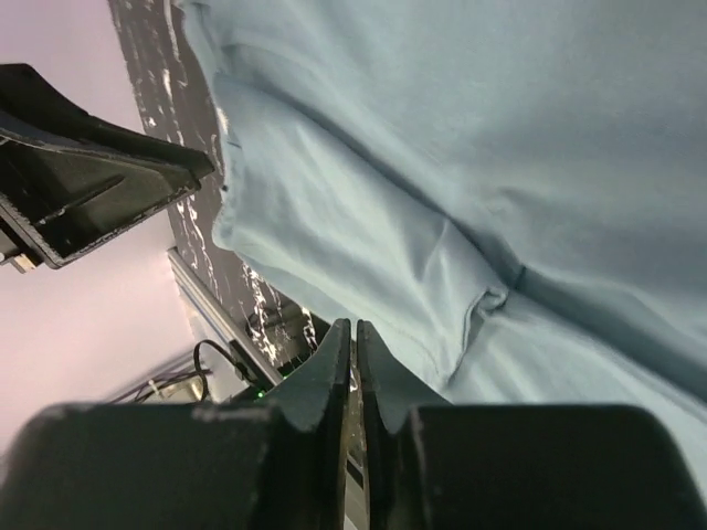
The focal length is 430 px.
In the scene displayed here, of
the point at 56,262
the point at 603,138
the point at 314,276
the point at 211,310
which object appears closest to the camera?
the point at 603,138

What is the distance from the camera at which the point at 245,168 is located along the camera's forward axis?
1.001ft

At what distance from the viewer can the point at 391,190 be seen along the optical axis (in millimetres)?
212

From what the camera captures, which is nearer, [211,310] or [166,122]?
[166,122]

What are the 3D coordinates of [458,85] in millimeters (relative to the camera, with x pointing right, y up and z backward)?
(37, 68, -159)

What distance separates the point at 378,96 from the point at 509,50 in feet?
0.22

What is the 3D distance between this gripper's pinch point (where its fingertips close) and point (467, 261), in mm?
65

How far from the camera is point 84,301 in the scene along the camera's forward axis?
26.49 inches

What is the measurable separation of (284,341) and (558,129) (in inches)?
14.72

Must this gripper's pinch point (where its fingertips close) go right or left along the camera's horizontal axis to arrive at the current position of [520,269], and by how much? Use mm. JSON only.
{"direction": "right", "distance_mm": 68}

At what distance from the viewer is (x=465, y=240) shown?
0.619 ft

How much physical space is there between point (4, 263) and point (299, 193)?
0.526ft

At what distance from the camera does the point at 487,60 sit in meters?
0.15

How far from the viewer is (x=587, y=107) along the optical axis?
128mm

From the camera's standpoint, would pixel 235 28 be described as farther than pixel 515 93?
Yes

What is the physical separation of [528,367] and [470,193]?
3.30 inches

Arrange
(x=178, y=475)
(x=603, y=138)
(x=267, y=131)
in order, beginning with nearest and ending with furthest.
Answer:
(x=178, y=475)
(x=603, y=138)
(x=267, y=131)

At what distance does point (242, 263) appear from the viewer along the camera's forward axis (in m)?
0.46

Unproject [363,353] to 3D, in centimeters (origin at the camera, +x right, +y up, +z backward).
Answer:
(0.1, -2.1, -10.6)

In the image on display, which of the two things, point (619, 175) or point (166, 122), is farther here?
point (166, 122)

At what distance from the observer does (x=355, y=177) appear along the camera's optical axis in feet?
0.73

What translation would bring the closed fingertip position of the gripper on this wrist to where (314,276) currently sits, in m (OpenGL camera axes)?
(-0.027, 0.015, -0.138)

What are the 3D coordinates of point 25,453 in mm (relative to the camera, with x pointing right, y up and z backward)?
(-25, -14, -32)

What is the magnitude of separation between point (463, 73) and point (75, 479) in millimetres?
163

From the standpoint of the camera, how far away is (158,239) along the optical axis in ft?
2.29

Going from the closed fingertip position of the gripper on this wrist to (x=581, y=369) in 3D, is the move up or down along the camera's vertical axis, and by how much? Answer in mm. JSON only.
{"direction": "down", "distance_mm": 21}
